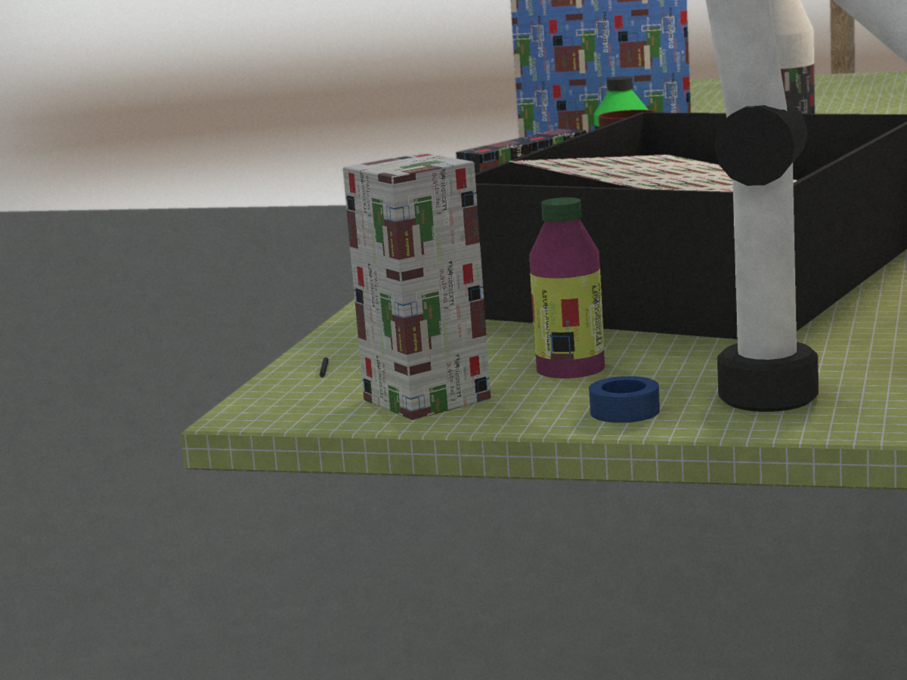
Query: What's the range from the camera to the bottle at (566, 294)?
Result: About 4.2 ft.
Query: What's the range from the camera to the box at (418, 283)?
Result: About 4.0 ft.
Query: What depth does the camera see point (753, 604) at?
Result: About 9.3 ft.
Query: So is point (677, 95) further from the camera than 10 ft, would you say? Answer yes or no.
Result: No.
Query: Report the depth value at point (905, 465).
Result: About 3.6 ft.
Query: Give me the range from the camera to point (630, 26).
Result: About 6.8 ft.
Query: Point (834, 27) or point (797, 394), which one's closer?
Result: Point (797, 394).
